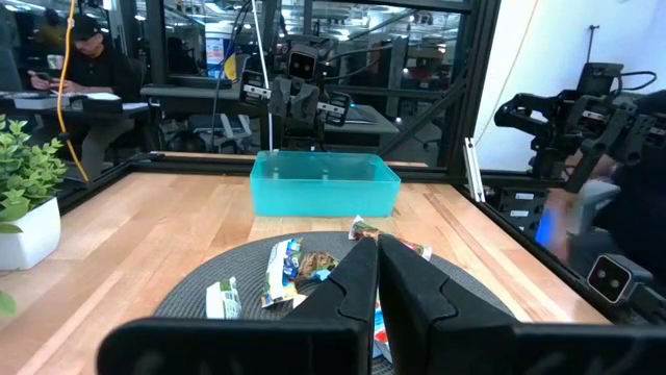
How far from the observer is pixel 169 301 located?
1.149 feet

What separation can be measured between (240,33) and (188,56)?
216 millimetres

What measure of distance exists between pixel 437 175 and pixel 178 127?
0.80 meters

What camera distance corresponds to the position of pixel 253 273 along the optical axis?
1.343ft

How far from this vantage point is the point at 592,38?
2.56 metres

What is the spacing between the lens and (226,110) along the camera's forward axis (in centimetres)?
102.0

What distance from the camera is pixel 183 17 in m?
1.11

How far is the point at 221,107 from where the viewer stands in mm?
1017

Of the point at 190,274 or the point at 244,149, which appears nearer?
the point at 190,274

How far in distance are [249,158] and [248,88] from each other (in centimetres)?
30.1

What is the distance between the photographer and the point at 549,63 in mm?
2644

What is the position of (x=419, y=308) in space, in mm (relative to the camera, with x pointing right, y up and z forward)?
(15, -22, 62)

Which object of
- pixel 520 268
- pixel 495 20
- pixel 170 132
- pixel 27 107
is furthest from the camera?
pixel 27 107

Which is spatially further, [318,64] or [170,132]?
[170,132]

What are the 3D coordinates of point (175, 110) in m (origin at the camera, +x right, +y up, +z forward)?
(-0.495, 0.245, 1.031)

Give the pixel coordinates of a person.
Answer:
[90,63]

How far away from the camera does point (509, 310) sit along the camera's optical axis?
373 mm

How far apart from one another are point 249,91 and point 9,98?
198.5cm
